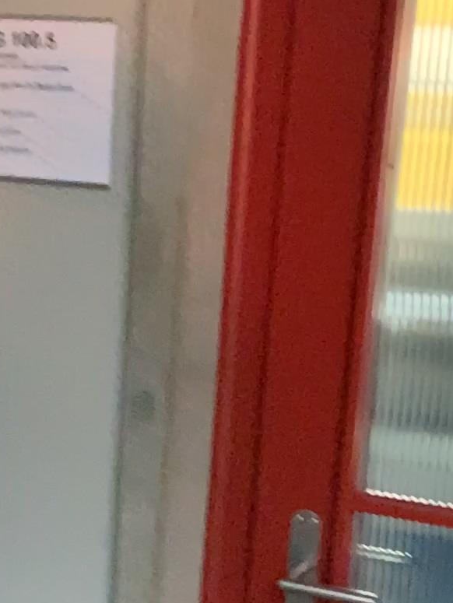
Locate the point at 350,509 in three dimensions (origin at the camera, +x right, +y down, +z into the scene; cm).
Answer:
(17, 28, 166)

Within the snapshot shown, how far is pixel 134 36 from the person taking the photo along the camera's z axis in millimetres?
1608

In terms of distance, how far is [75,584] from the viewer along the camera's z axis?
1756mm

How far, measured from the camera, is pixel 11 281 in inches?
67.6

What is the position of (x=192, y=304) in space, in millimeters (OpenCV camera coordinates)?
(-45, 5, 1633)

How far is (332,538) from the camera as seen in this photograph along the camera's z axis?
1.67m

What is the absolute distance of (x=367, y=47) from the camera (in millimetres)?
1568

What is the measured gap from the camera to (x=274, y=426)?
1697mm

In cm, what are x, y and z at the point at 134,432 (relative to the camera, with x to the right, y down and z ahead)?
(-13, 18, 168)

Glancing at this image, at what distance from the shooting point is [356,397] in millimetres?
1628

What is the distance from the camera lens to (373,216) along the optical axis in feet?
5.22

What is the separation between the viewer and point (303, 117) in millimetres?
1635
